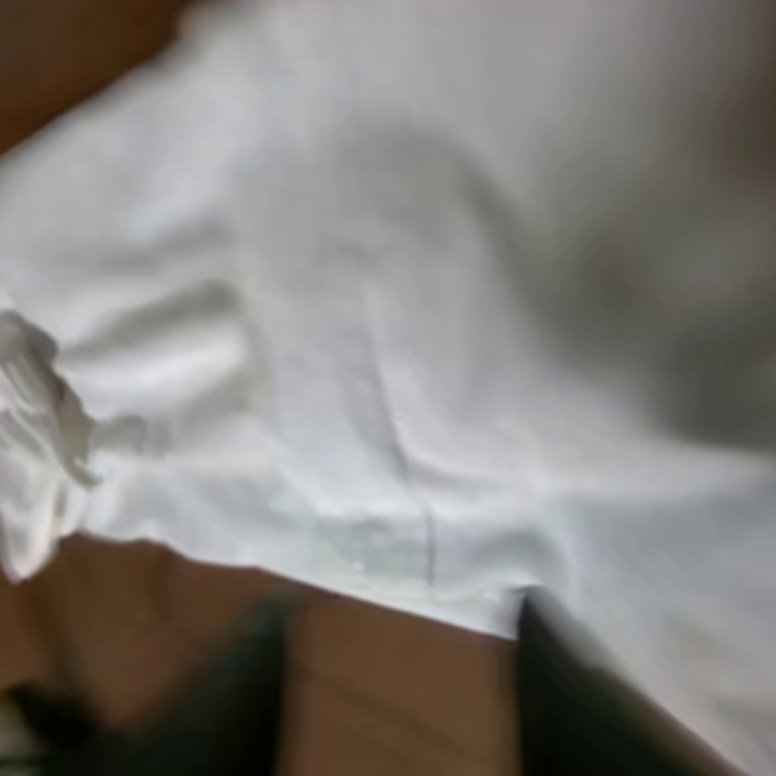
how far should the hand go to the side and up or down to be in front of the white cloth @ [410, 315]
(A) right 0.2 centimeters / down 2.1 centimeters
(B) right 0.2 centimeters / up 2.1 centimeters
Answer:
(B) right 0.2 centimeters / up 2.1 centimeters
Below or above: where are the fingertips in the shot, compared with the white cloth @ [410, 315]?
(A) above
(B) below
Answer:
(B) below
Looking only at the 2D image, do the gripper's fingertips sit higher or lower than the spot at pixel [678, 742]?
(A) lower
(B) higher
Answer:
(B) higher
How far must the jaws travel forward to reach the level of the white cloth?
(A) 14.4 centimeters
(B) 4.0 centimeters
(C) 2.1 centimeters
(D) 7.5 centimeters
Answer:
(D) 7.5 centimeters
